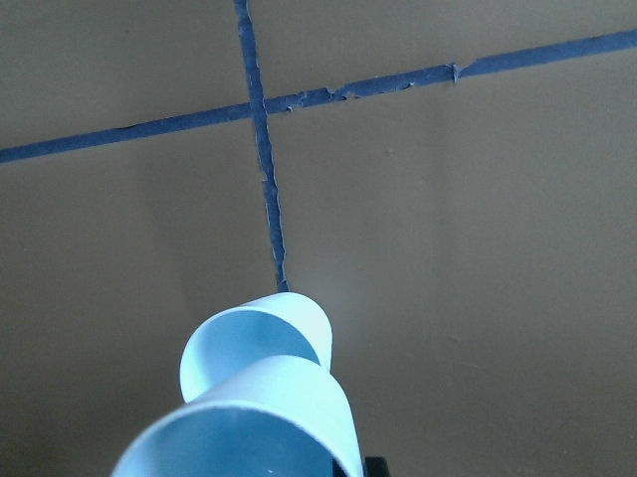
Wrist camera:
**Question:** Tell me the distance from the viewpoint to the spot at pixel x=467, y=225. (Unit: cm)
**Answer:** 28.6cm

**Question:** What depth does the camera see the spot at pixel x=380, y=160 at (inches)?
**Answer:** 11.5in

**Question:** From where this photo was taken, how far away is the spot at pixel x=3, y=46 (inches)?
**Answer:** 13.1in

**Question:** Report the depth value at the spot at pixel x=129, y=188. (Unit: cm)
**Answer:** 32.5cm

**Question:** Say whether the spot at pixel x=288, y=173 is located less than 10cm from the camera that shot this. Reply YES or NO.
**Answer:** NO

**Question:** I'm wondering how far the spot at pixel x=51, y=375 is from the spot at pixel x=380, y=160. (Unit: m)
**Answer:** 0.297m

